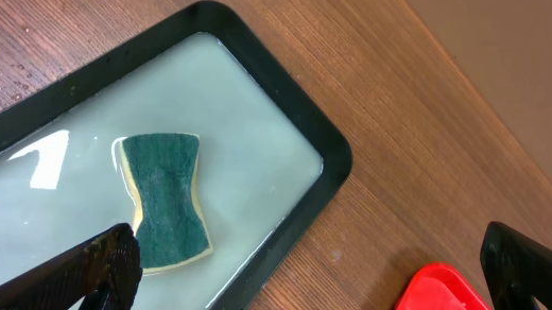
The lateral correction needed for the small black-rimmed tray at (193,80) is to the left.
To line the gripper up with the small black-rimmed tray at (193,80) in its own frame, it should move 9.9 cm to the left and 2.6 cm down.
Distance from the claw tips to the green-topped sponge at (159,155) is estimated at 17.1 cm.
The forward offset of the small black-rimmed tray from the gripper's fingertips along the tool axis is 20.5 cm.
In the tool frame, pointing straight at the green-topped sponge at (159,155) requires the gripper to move down.
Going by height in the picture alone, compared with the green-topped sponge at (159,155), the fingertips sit lower.
